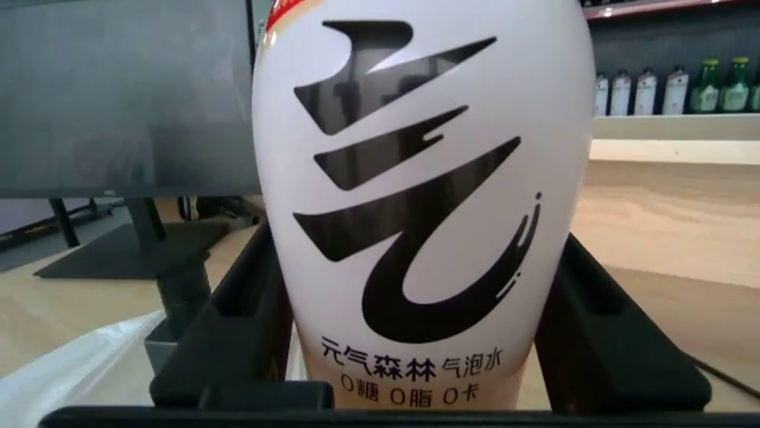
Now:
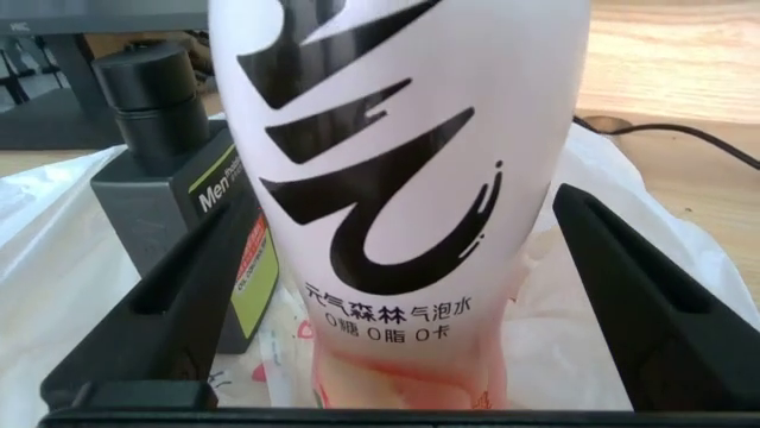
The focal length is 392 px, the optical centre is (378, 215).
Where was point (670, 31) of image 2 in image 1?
[623, 217]
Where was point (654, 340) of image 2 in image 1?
on the gripper
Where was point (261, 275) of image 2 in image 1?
hidden
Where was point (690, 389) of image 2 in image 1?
on the gripper
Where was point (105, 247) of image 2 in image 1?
hidden
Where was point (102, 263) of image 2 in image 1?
hidden
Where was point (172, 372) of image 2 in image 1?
on the gripper
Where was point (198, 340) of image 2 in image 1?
on the gripper
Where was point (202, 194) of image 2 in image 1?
hidden
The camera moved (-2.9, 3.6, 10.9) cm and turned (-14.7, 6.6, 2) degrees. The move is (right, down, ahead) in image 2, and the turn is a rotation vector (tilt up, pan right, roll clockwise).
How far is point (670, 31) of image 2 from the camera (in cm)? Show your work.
Match in image 1: (623, 217)
Lens distortion: small
Corrected for the turn = (623, 217) rotated by (14.7, -6.6, -2) degrees = (569, 110)
Shift in x = 569 - 670 = -101 px
Pixels from centre = 569 - 378 = 191 px
Depth = (focal length * move right - pixels from centre * move ahead) / shift = (392 * (-2.9) - 191 * 10.9) / (-101) = (-1136.8 - 2081.9) / (-101) = -3218.7 / (-101) = 31.9 cm
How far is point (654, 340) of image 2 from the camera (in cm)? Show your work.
Match in image 1: it moves with the camera, so can't triangulate
Depth ≈ 7.9 cm
